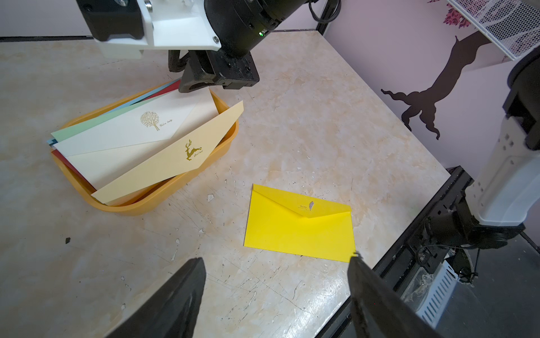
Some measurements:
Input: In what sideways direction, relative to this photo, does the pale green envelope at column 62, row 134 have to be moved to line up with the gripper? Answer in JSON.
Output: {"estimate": "right"}
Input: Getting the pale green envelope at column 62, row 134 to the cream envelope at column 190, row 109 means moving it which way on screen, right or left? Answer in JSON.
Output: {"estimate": "right"}
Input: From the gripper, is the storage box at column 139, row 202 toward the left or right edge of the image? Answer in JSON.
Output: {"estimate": "left"}
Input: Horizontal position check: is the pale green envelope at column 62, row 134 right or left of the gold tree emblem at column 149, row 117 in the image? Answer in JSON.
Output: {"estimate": "left"}
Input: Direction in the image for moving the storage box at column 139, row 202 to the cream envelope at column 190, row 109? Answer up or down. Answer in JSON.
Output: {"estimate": "up"}
